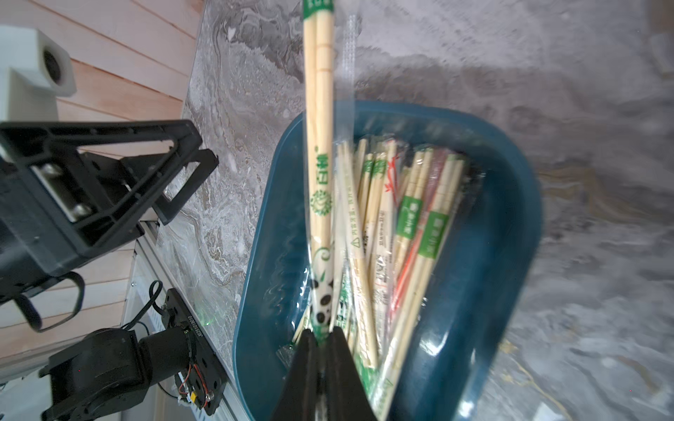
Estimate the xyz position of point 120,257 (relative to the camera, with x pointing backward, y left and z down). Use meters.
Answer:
(-0.541, 0.466, 0.107)

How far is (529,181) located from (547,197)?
0.067 metres

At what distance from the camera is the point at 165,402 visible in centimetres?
43.3

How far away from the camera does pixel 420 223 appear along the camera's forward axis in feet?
0.525

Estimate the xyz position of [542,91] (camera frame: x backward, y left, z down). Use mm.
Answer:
(-143, -133, -66)

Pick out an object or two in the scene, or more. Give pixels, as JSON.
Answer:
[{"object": "storage box", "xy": [510, 219]}]

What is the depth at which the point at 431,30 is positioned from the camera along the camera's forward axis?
0.594 ft

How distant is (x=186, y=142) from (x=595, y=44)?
23.4 centimetres

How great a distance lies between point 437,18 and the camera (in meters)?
0.178

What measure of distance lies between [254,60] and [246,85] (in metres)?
0.031

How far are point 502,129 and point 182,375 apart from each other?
1.683 feet

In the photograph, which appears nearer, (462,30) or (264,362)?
(462,30)

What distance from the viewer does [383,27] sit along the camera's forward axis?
0.204 meters

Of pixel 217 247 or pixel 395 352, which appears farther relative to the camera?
pixel 217 247

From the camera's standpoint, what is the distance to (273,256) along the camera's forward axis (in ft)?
0.684

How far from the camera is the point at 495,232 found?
14.8 centimetres

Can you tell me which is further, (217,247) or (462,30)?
(217,247)

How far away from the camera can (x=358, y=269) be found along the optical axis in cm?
17.5
